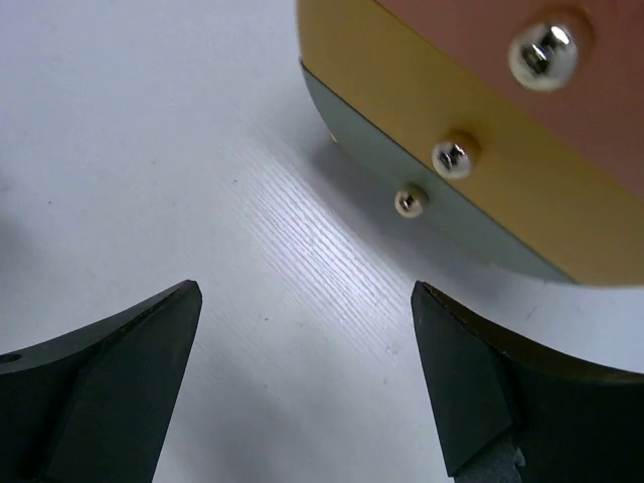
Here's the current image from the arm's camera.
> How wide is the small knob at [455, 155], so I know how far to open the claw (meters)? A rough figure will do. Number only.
0.02
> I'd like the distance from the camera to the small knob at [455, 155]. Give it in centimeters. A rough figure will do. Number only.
17
